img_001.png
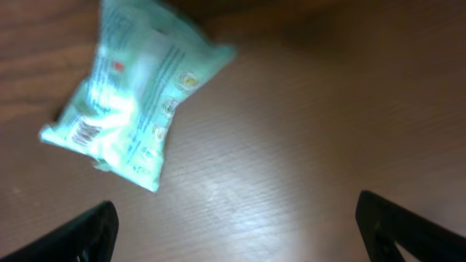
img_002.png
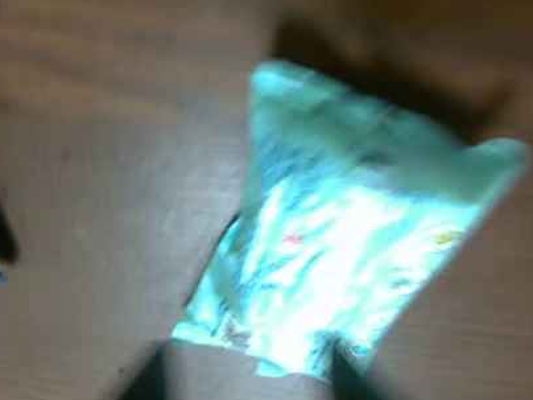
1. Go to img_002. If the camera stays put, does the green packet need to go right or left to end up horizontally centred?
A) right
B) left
B
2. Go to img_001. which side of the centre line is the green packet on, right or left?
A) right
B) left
B
